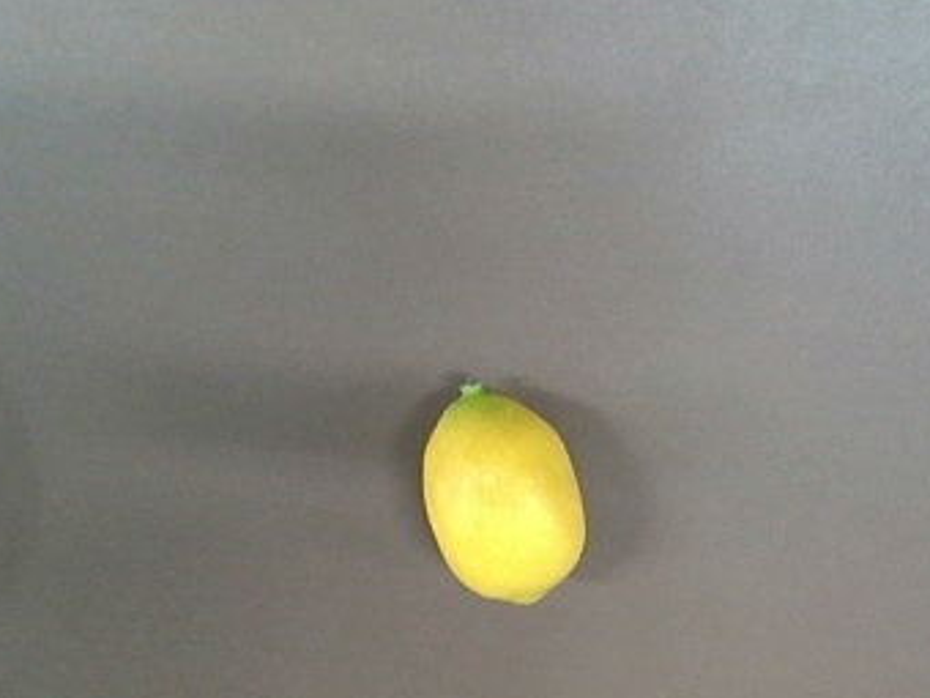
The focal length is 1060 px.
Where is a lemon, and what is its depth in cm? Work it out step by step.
Location: (504, 499)
Edge pixels: (504, 395), (504, 600)
Apparent size = 600 − 395 = 205 px
Actual size ≈ 8.3 cm
Depth = focal length × actual size ÷ apparent size = 1060 × 8.3 ÷ 205 = 42.9 cm
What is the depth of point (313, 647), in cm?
49.9
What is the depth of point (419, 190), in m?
0.421
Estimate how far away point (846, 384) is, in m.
0.447
